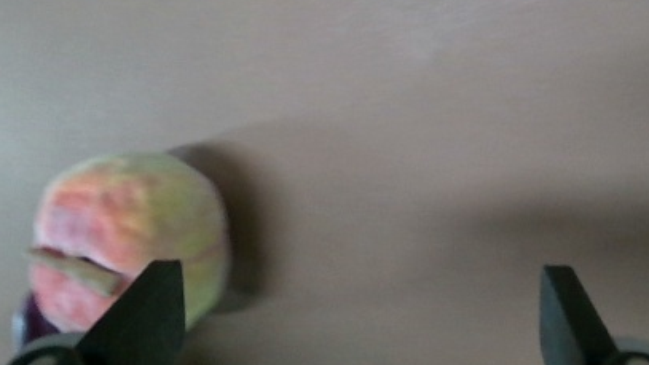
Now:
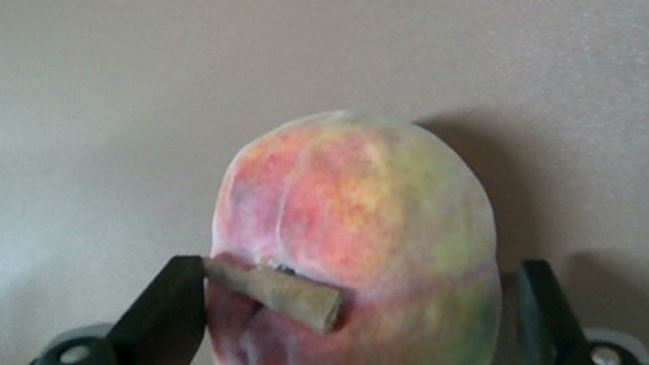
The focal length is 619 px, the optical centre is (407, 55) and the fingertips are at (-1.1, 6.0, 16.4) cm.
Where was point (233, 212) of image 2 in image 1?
[51, 223]
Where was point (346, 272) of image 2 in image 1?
[120, 264]
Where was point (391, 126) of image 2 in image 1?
[155, 173]
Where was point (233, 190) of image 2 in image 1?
[52, 210]
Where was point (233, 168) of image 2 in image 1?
[51, 194]
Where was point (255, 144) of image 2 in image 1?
[65, 179]
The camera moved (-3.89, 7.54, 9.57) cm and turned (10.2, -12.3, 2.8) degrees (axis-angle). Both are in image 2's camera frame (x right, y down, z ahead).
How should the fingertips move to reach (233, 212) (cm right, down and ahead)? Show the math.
Match in image 1: (51, 223)
Lens distortion: small
Without the rotation = (51, 223) rotated by (-10.2, 12.3, -2.8) degrees = (205, 341)
Disparity in y = 341 − 212 = 129 px
Pixels from centre = 341 − 55 = 286 px
Depth = (focal length × move down − pixels from centre × move ahead) / disparity = (619 × 7.54 − 286 × 9.57) / 129 = (4667.26 − 2737.02) / 129 = 1930.24 / 129 = 15.0 cm
Right of the camera = (x − centre x) × depth / focal length = (233 − 407) × 15.0 / 619 = -4.2 cm
Down from the camera = (y − centre y) × depth / focal length = (212 − 55) × 15.0 / 619 = 3.8 cm
From the fingertips = (right, down, depth) − fingertips = (-4.2, 3.8, 15.0) − (-1.1, 6.0, 16.4) = (-3.1, -2.2, -1.4) cm
Between the fingers? no
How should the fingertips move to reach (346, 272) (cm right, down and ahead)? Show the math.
Match in image 1: (120, 264)
Lens distortion: small
Without the rotation = (120, 264) rotated by (-10.2, 12.3, -2.8) degrees = (266, 386)
Disparity in y = 386 − 272 = 114 px
Pixels from centre = 386 − 55 = 331 px
Depth = (focal length × move down − pixels from centre × move ahead) / disparity = (619 × 7.54 − 331 × 9.57) / 114 = (4667.26 − 3167.67) / 114 = 1499.59 / 114 = 13.2 cm
Right of the camera = (x − centre x) × depth / focal length = (346 − 407) × 13.2 / 619 = -1.3 cm
Down from the camera = (y − centre y) × depth / focal length = (272 − 55) × 13.2 / 619 = 4.6 cm
From the fingertips = (right, down, depth) − fingertips = (-1.3, 4.6, 13.2) − (-1.1, 6.0, 16.4) = (-0.2, -1.4, -3.2) cm
Between the fingers? maybe
